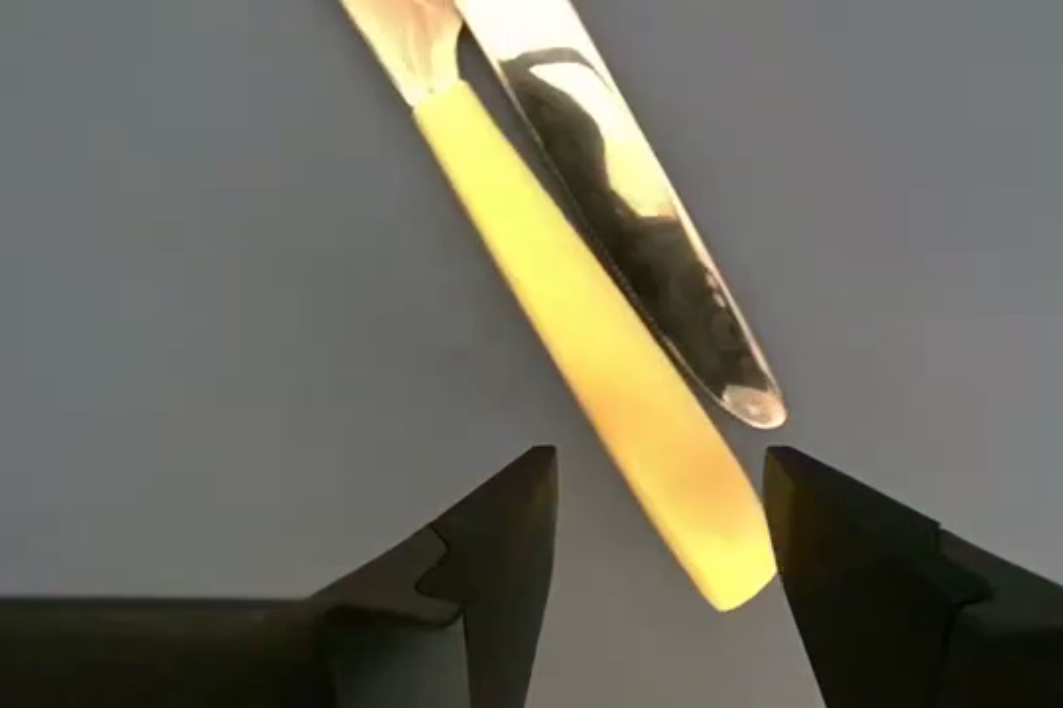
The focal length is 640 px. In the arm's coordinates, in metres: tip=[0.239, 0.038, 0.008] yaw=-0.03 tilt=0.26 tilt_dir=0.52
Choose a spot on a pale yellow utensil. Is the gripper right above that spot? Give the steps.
Pale yellow utensil: at (595, 374)
Where the gripper would land: (645, 455)
Gap right in the picture ≈ -0.009 m
Gap up in the picture ≈ 0.016 m
Picture right, in the arm's axes = (cos(yaw), sin(yaw)) = (cos(-0.03), sin(-0.03)) = (1.000, -0.030)
Picture up, in the arm's axes = (-sin(yaw), cos(yaw)) = (0.030, 1.000)
Move = gap right * picture right + gap up * picture up = -0.009 * (1.000, -0.030) + 0.016 * (0.030, 1.000) = (-0.009, 0.016) m
New position = tip + move = (0.239, 0.038) + (-0.009, 0.016) = (0.230, 0.054) m
Length of the move = sqrt((-0.009)^2 + 0.016^2) = 0.018 m
Lined up (within 0.02 m)? 0.018 < 0.02, so yes
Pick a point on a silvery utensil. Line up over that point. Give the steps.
Silvery utensil: at (634, 244)
Where the gripper would land: (645, 455)
Gap right in the picture ≈ 0.000 m
Gap up in the picture ≈ 0.038 m
Picture right, in the arm's axes = (cos(yaw), sin(yaw)) = (cos(-0.03), sin(-0.03)) = (1.000, -0.030)
Picture up, in the arm's axes = (-sin(yaw), cos(yaw)) = (0.030, 1.000)
Move = gap right * picture right + gap up * picture up = 0.000 * (1.000, -0.030) + 0.038 * (0.030, 1.000) = (0.001, 0.038) m
New position = tip + move = (0.239, 0.038) + (0.001, 0.038) = (0.240, 0.076) m
Length of the move = sqrt(0.001^2 + 0.038^2) = 0.038 m
Lined up already (within 0.02 m)? 0.038 >= 0.02, so no
